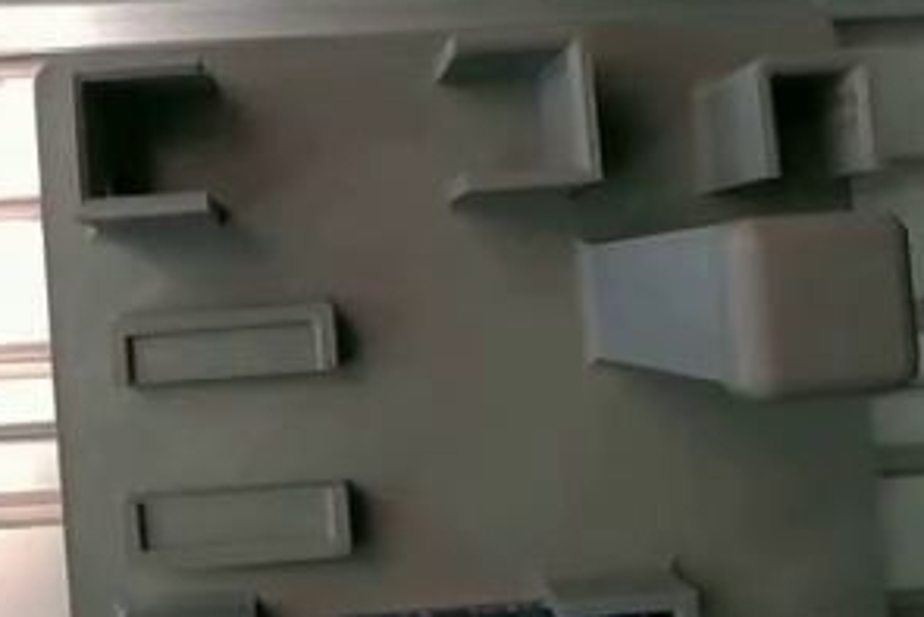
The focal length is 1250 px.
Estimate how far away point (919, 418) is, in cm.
34.1
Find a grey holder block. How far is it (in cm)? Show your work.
Pixel: (765, 308)
Edge pixels: (742, 219), (757, 397)
Size in pixels = √((757 − 742)² + (397 − 219)²) = 179 px
True size ≈ 2.8 cm
Distance from the camera = focal length × true size ÷ size in pixels = 1250 × 2.8 ÷ 179 = 19.6 cm
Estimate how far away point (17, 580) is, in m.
0.333
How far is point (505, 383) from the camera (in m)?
0.330
